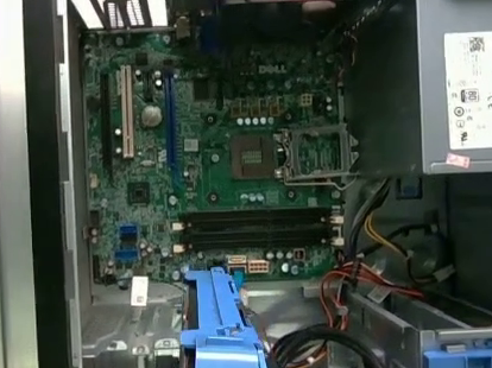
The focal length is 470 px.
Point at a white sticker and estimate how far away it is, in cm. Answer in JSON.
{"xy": [478, 70], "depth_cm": 31.3}
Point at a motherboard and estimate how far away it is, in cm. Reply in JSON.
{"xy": [216, 143], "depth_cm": 45.4}
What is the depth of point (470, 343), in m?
0.31
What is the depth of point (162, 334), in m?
0.35
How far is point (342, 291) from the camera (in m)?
0.44
